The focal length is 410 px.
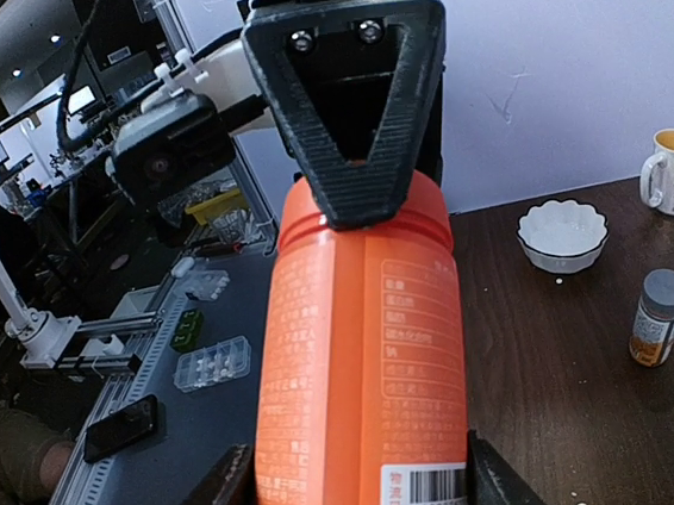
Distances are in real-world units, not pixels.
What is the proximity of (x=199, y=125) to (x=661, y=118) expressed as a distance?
0.83 metres

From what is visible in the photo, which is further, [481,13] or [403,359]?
[481,13]

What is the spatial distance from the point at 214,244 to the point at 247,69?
31.75 inches

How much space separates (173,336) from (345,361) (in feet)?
2.19

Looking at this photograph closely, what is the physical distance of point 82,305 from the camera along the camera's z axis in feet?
9.14

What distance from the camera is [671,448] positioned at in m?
0.27

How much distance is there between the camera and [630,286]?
441mm

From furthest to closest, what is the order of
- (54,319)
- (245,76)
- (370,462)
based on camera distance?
(54,319) > (245,76) > (370,462)

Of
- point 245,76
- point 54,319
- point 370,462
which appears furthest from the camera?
point 54,319

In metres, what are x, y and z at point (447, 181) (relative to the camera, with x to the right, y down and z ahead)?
(0.207, -0.133, 0.733)

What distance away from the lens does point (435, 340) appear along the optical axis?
3.27 inches

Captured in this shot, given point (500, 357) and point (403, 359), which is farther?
point (500, 357)

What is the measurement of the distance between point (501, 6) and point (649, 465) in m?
0.66

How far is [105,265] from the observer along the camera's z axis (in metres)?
3.29

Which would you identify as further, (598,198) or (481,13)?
(598,198)

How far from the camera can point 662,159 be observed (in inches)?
17.75

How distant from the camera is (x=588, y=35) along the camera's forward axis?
0.52 meters

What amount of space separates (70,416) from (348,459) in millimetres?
2446

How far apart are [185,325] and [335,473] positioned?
2.223 ft

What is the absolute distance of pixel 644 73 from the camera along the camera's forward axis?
53.4cm

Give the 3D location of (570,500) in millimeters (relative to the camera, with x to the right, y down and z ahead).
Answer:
(219, 237, 287)

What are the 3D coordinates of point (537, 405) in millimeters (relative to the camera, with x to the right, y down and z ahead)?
(218, 168, 382)

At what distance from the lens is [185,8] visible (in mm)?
584
